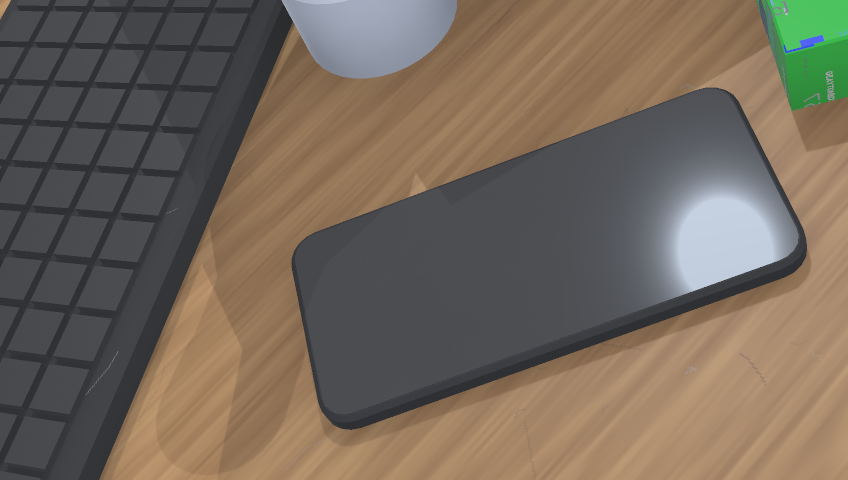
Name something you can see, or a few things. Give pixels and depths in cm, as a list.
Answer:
- phone (542, 257): 41.3 cm

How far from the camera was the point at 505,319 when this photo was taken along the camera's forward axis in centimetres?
40.5

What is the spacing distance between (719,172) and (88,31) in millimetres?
257

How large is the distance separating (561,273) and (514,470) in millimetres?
63

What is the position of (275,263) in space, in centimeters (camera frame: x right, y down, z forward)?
(-5.0, 0.8, 45.4)

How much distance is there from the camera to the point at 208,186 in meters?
0.469

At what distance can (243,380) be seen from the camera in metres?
0.431

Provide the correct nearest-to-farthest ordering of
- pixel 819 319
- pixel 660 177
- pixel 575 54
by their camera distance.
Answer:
pixel 819 319, pixel 660 177, pixel 575 54

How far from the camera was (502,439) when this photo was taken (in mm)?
392

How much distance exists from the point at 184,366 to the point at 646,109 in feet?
0.568

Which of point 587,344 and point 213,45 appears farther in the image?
point 213,45

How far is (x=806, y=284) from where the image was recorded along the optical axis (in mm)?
391

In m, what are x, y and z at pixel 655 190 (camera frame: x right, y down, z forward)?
(0.072, -0.015, 0.415)

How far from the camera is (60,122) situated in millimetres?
502

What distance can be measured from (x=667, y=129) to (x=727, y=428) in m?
0.103

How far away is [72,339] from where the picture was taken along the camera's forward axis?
439 millimetres

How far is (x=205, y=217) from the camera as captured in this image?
46.9 cm

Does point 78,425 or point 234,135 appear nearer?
point 78,425
